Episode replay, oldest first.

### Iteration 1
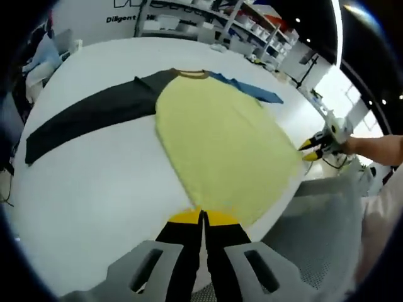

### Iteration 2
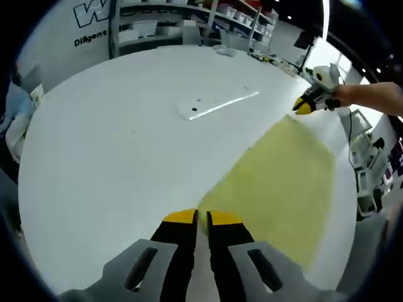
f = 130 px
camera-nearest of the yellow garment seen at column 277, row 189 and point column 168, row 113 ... yellow garment seen at column 277, row 189
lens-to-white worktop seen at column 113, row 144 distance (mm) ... 172
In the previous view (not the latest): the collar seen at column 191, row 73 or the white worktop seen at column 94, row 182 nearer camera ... white worktop
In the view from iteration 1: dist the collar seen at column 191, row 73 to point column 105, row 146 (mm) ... 349
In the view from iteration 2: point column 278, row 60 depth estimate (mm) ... 948
